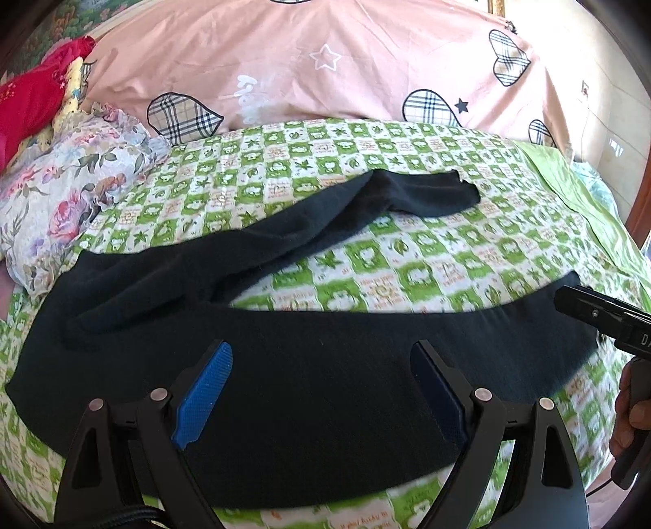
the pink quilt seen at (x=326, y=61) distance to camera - 0.357 meters
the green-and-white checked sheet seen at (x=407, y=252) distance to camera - 0.262 meters
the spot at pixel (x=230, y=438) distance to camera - 0.134 meters
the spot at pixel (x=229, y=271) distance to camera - 0.210 meters
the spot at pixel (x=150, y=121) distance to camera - 0.380 meters
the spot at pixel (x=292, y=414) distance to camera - 0.149 meters
